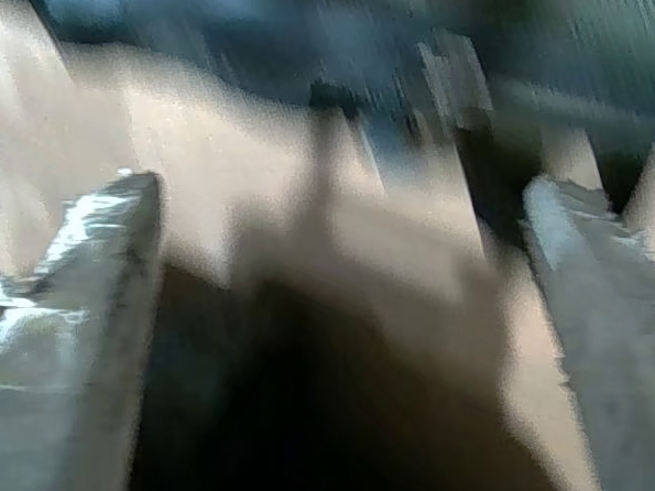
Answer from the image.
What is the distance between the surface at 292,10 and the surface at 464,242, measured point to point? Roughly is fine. 232 millimetres
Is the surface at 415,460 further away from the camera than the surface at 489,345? yep
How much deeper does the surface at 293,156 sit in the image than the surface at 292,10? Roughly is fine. 237 millimetres
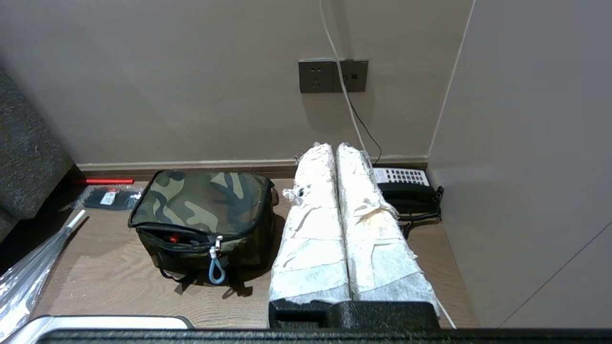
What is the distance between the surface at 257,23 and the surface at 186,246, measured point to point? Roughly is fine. 536 millimetres
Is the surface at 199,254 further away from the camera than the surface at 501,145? yep
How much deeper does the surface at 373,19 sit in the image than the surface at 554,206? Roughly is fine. 243 millimetres
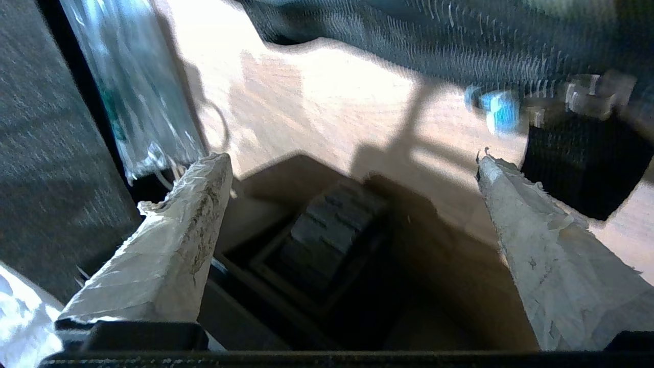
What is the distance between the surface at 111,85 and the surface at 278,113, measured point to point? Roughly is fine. 277 millimetres
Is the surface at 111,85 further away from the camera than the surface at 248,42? yep
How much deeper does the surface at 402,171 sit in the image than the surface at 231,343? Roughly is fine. 104 millimetres
